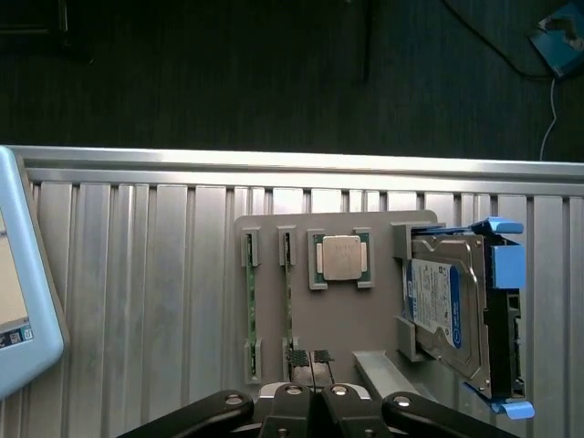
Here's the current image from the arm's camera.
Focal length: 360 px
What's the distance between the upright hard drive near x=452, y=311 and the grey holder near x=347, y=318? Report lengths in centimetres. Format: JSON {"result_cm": 12.4}
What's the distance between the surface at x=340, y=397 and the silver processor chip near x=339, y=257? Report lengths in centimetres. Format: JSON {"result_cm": 24.8}
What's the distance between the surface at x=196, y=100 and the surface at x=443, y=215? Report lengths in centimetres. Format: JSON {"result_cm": 107.0}
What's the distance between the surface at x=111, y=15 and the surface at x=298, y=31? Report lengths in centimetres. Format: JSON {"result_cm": 65.8}
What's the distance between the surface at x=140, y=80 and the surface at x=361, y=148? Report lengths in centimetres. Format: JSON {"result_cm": 80.1}
